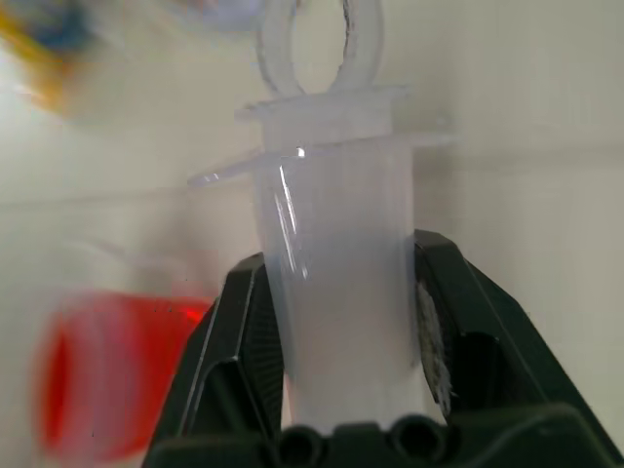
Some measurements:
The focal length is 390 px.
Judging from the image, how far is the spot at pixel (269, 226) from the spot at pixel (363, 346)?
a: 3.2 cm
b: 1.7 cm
a
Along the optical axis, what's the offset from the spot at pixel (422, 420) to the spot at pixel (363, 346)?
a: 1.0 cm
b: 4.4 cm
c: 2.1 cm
c
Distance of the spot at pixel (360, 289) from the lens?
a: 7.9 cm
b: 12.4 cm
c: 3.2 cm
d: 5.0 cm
a
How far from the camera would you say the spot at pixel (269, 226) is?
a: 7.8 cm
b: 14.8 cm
a
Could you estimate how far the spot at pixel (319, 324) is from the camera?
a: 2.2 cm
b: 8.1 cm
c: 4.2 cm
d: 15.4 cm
b
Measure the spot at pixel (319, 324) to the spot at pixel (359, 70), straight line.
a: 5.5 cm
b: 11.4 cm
a
